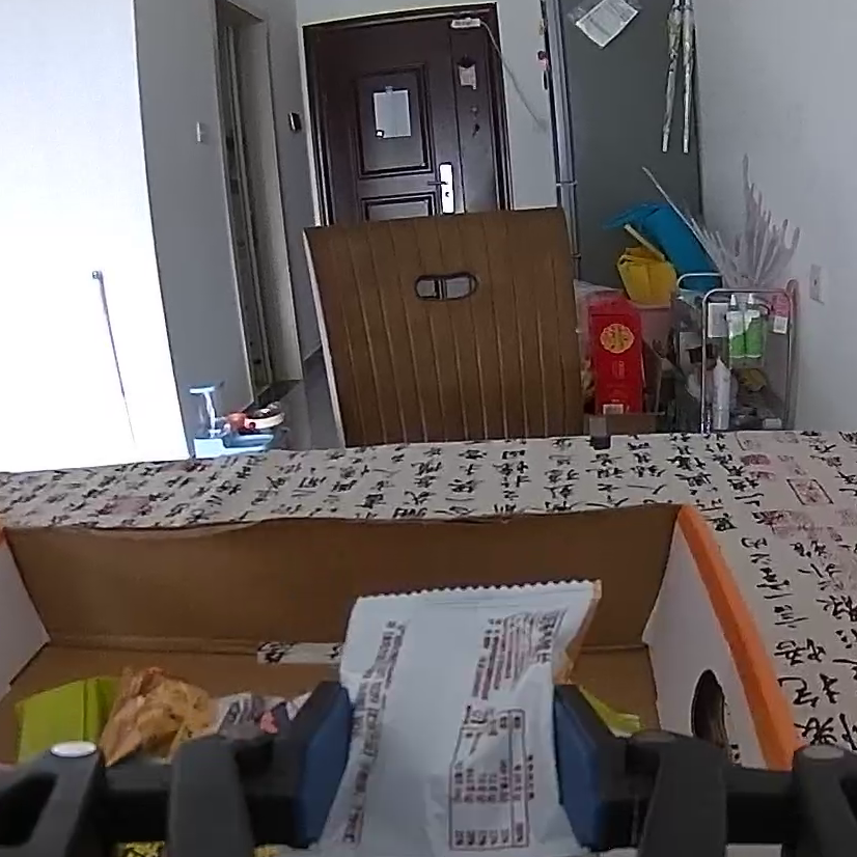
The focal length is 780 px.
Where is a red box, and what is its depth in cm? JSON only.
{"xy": [614, 321], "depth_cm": 181.6}
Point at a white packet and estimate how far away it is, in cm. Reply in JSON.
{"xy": [447, 676], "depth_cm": 14.5}
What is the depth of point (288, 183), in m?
3.935
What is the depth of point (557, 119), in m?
2.683
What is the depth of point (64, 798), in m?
0.074
